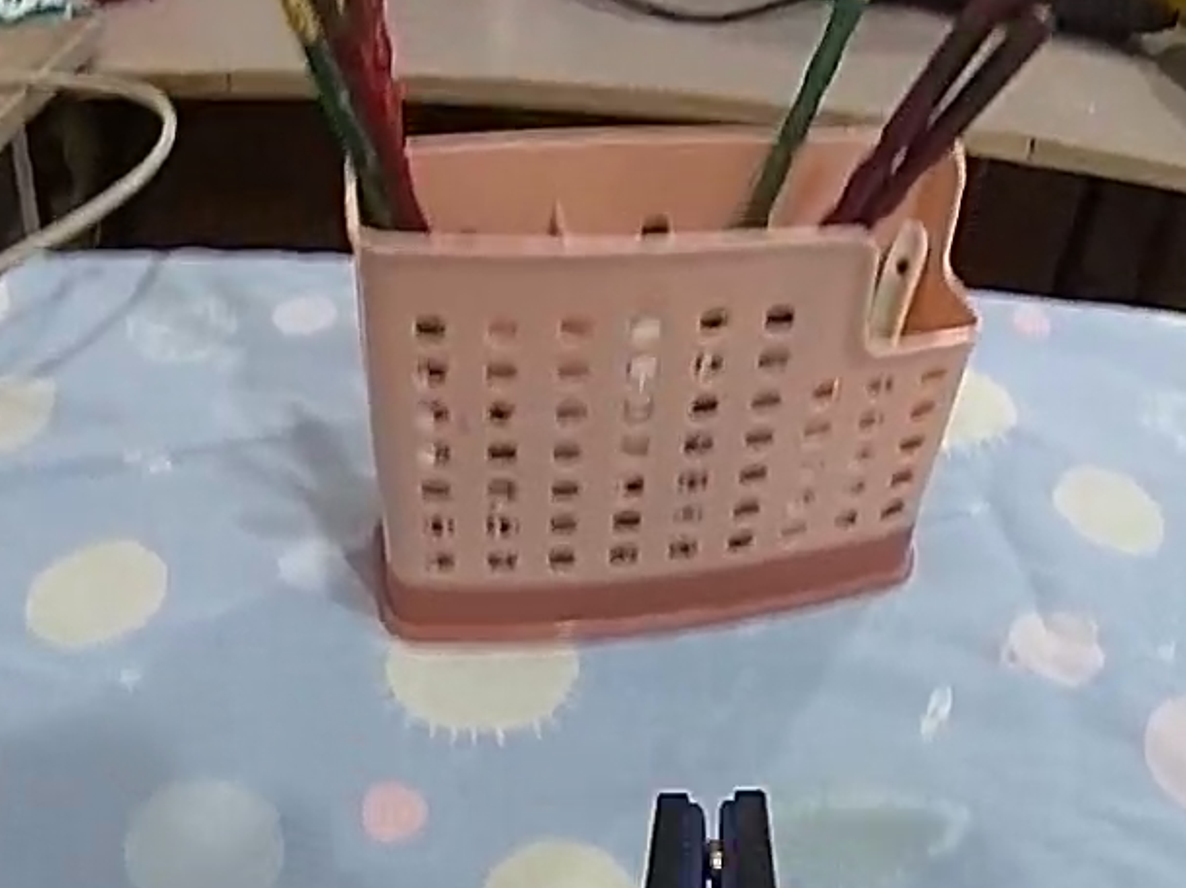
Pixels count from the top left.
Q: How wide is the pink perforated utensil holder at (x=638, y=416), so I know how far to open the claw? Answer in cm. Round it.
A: I'd say 18 cm.
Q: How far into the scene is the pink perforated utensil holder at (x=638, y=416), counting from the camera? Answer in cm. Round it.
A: Close to 34 cm.
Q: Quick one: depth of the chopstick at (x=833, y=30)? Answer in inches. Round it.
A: Depth: 13 in.
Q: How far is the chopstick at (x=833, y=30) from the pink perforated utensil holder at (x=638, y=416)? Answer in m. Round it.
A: The distance is about 0.13 m.
